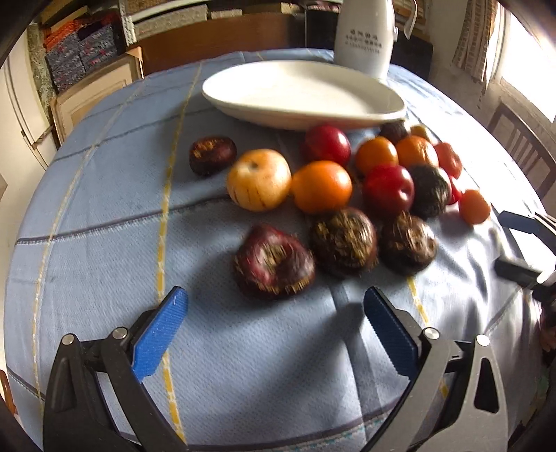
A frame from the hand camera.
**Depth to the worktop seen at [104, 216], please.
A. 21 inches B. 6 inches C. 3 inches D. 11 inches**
B

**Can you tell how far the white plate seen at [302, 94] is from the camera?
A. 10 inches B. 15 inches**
A

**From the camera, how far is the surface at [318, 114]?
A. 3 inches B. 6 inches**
B

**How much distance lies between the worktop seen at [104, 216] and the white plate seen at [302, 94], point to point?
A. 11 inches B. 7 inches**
A

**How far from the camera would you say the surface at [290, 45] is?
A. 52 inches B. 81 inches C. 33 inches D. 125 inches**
C

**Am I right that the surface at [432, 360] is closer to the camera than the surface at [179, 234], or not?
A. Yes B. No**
A

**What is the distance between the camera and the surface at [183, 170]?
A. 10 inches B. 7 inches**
B

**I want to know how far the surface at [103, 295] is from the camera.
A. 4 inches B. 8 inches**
A

